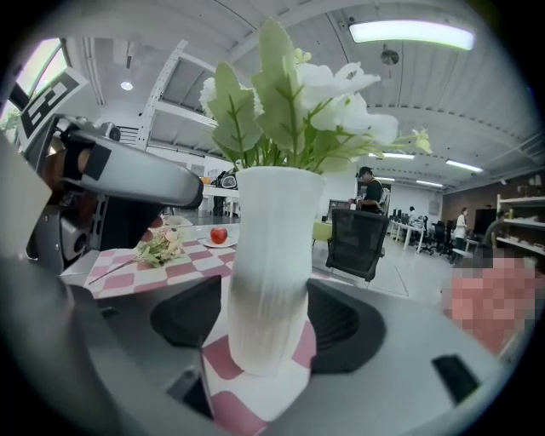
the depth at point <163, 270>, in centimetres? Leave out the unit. 30.0
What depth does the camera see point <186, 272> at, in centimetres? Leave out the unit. 32.1
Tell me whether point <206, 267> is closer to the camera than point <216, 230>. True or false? True.
